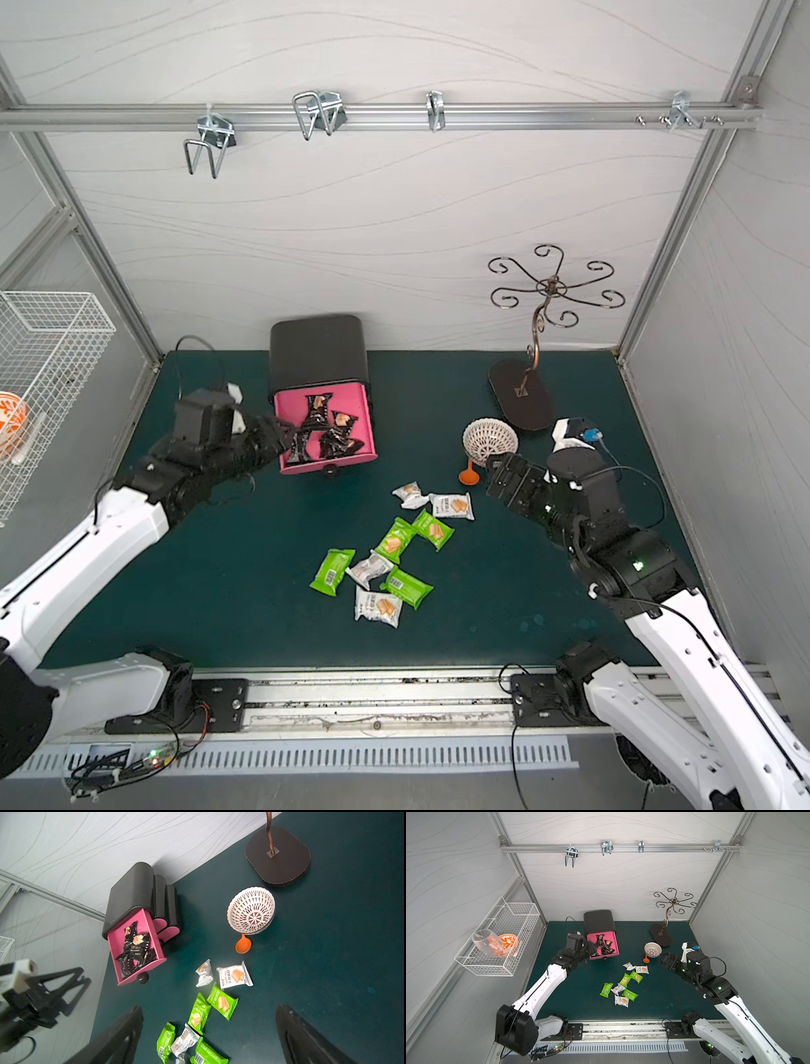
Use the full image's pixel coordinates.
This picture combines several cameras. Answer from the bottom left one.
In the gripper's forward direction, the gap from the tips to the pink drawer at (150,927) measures 12.1 inches.
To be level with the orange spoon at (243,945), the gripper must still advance 10.1 inches.
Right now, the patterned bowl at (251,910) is 12.9 inches from the gripper tips.
